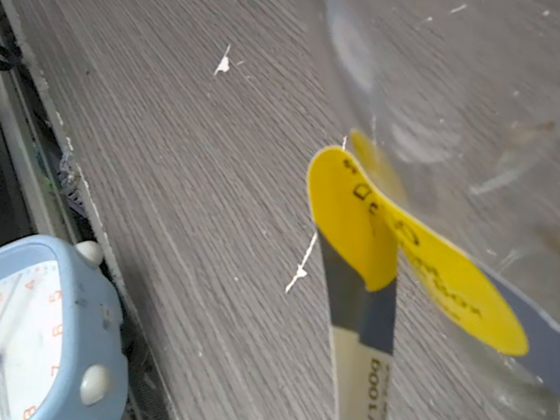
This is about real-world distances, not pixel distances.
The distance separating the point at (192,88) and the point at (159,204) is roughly 6.9cm.
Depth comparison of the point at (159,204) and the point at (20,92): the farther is the point at (20,92).
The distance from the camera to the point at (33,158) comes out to 34.7cm.
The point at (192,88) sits 31.5cm from the camera.
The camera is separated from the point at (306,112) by 27.0cm.
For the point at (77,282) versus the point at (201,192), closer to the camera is the point at (77,282).
